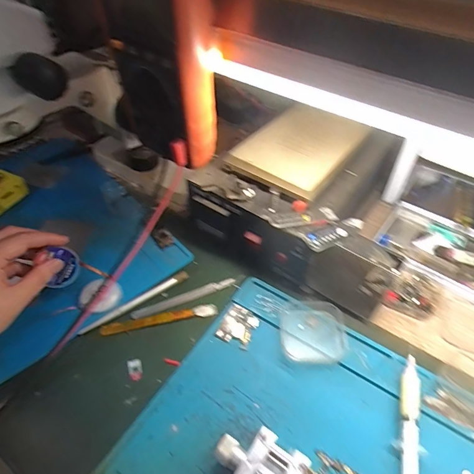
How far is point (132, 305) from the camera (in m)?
0.40
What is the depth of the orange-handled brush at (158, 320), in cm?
39.6
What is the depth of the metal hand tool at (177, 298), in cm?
42.1
